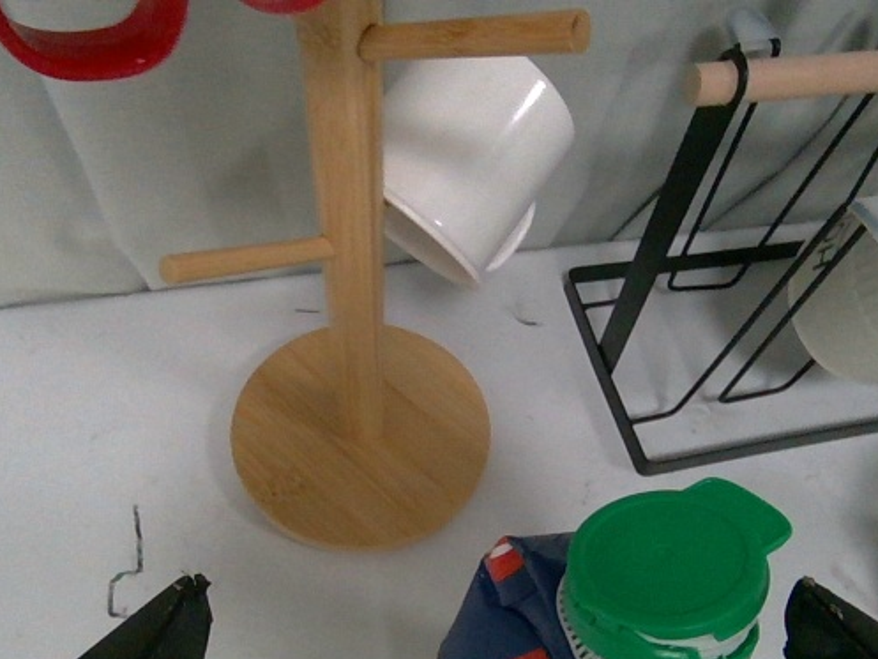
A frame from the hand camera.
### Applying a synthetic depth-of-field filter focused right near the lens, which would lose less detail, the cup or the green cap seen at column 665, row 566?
The green cap

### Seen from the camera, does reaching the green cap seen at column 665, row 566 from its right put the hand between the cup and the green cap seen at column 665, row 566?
No

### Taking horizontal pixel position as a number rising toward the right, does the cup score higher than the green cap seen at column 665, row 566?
No

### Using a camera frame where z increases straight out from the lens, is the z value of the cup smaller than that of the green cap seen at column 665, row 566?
No

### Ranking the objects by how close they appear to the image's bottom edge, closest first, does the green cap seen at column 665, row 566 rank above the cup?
Yes

